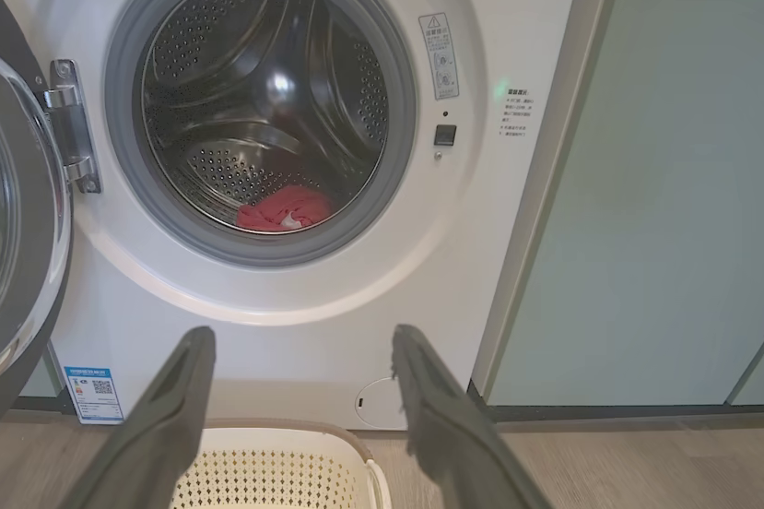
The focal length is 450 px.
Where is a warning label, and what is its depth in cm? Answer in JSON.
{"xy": [439, 53], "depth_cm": 45.0}
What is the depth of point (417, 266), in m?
0.56
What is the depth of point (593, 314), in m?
0.61
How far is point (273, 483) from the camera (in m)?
0.60
